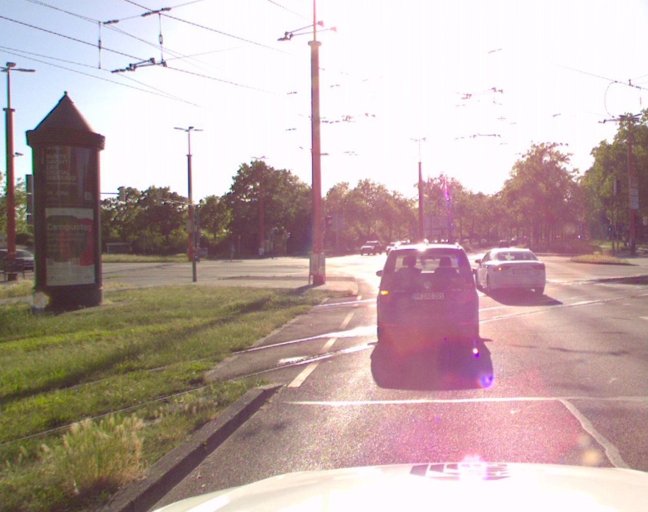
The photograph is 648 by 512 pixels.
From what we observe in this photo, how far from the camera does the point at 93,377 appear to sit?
26.4 feet

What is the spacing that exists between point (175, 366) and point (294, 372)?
1684 millimetres

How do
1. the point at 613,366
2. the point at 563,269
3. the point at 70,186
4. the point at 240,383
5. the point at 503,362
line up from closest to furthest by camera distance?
the point at 240,383, the point at 613,366, the point at 503,362, the point at 70,186, the point at 563,269

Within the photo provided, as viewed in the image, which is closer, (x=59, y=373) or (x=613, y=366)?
(x=613, y=366)

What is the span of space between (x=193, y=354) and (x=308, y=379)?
2.98 m

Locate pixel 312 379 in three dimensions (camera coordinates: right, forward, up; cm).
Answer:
(-5, 717, -142)

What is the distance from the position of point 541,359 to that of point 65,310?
483 inches

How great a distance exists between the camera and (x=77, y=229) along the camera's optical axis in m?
16.4

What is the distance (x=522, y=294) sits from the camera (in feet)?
59.9

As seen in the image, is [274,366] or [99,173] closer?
[274,366]

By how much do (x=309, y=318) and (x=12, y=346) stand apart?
5.42 m

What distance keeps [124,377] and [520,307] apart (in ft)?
33.4

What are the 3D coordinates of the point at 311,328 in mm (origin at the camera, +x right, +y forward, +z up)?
(-109, 12225, -1428)

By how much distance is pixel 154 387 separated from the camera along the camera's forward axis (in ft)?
24.0

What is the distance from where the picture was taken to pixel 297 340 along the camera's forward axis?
1074 centimetres

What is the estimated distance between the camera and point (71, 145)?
53.2ft

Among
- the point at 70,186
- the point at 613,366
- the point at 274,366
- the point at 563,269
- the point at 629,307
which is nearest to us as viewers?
the point at 613,366

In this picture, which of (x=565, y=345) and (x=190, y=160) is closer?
(x=565, y=345)

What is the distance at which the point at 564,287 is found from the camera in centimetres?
1988

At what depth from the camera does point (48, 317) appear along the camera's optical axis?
43.1 feet

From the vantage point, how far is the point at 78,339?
37.7 feet

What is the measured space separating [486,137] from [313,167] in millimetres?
7803

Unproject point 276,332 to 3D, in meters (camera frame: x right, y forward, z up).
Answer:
(-0.76, 11.84, -1.43)
